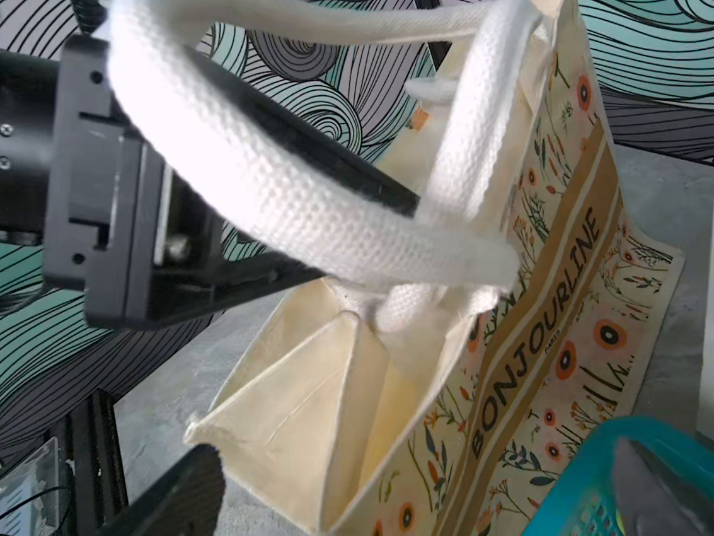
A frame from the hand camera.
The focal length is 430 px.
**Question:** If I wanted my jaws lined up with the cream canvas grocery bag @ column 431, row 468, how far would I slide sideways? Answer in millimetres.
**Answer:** Right 11 mm

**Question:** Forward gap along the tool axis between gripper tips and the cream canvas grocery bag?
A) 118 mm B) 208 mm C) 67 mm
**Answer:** C) 67 mm

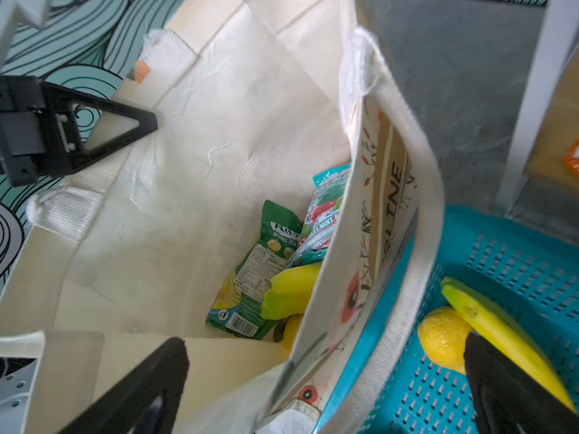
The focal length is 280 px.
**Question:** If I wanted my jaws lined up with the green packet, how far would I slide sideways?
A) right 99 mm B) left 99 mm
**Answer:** B) left 99 mm

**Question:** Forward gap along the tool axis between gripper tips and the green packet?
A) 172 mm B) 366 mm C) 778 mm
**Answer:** A) 172 mm

